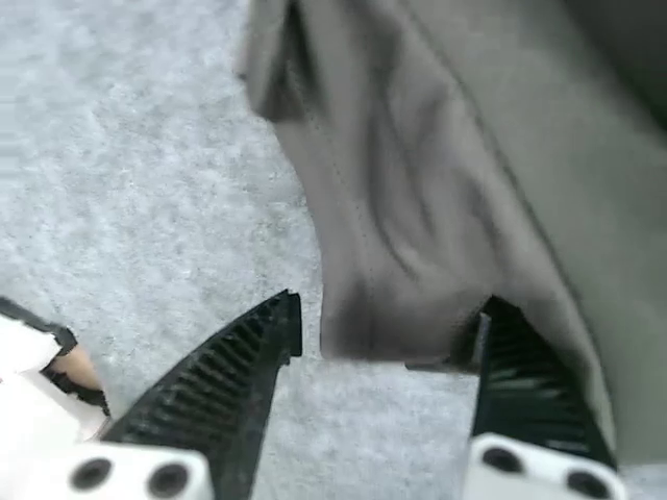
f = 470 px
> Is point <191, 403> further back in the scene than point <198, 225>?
no
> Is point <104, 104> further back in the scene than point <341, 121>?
yes
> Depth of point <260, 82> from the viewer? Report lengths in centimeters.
13.0 cm
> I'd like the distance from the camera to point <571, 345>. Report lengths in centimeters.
11.8 cm
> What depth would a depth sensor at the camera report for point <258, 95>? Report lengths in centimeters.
13.2 cm
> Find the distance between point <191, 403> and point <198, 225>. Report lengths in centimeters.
9.1 cm
